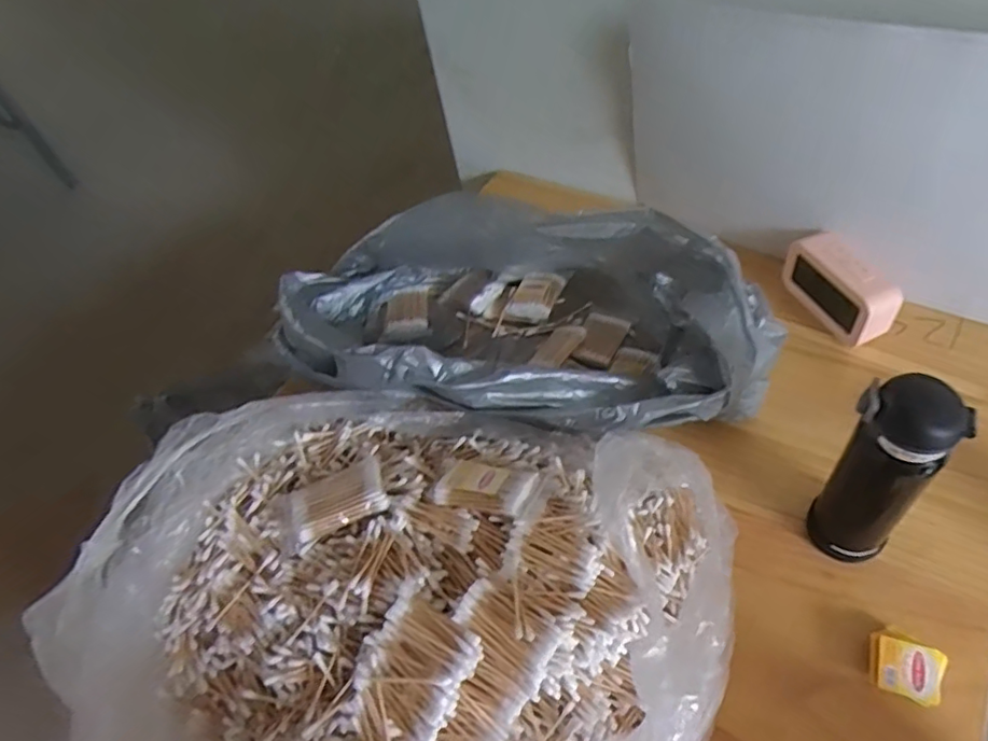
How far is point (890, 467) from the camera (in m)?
0.465
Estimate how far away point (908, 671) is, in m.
0.477
